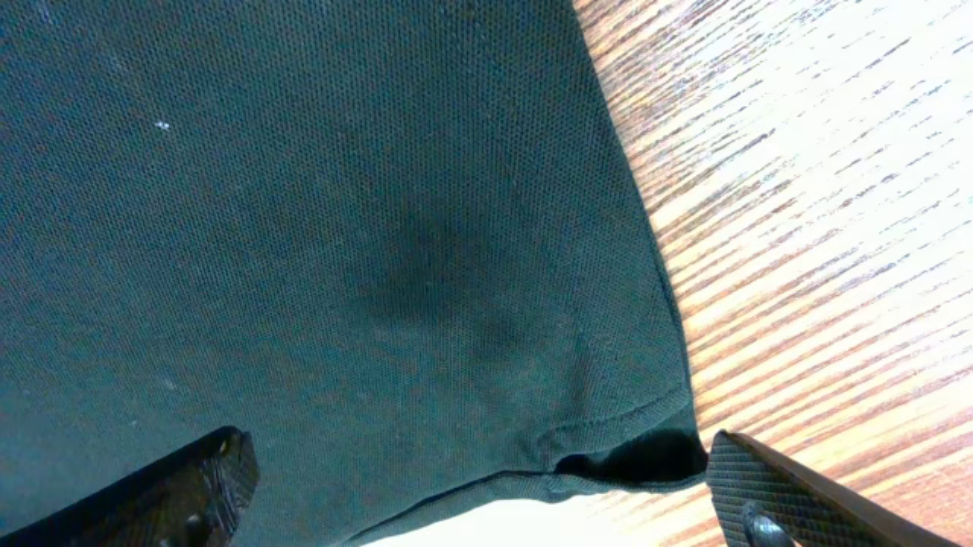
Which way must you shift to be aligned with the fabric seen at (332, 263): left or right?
Relative to the gripper, the fabric seen at (332, 263) is on the left.
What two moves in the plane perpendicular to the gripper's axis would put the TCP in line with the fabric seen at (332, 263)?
The alignment correction needed for the fabric seen at (332, 263) in the tool frame is 1.3 inches left and 1.0 inches up.
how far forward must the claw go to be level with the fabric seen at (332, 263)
In the pointing direction, the distance still to close between the jaws and the fabric seen at (332, 263) is 1.2 inches.
